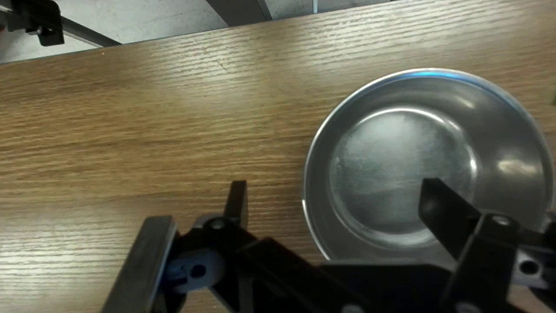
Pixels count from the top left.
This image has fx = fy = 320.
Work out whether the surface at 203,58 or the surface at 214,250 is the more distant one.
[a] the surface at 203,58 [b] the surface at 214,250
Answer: a
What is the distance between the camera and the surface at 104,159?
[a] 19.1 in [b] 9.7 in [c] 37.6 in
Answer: b
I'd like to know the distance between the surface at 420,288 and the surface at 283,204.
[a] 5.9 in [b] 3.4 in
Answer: a
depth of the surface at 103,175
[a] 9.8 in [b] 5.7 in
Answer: a
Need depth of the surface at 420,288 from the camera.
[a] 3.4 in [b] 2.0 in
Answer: a
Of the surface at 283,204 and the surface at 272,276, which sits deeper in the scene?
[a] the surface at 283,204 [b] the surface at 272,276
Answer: a
